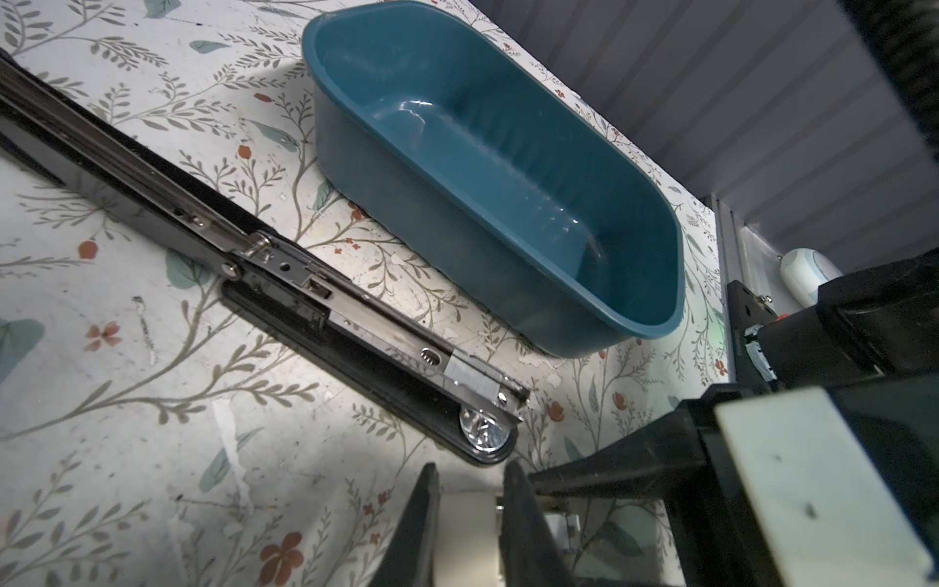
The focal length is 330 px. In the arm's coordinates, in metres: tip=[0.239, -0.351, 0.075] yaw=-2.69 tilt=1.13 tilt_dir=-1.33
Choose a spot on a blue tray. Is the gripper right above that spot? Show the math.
Blue tray: pixel (451, 145)
Going straight down, the gripper lands at: (466, 484)
Offset right in the picture ~ 0.009 m, ignoring height (the point only appears left of the landing spot because of the viewpoint)
Offset up in the picture ~ 0.238 m
Picture right, in the arm's axes = (cos(yaw), sin(yaw)) = (cos(-2.69), sin(-2.69)) = (-0.900, -0.436)
Picture up, in the arm's axes = (-sin(yaw), cos(yaw)) = (0.436, -0.900)
Move = offset right * picture right + offset up * picture up = 0.009 * (-0.900, -0.436) + 0.238 * (0.436, -0.900) = (0.096, -0.218) m
Goal = tip + move = (0.239, -0.351) + (0.096, -0.218) = (0.335, -0.569) m
Length of the move = sqrt(0.096**2 + (-0.218)**2) = 0.238 m
Lined up (within 0.02 m)? 0.238 >= 0.02, so no
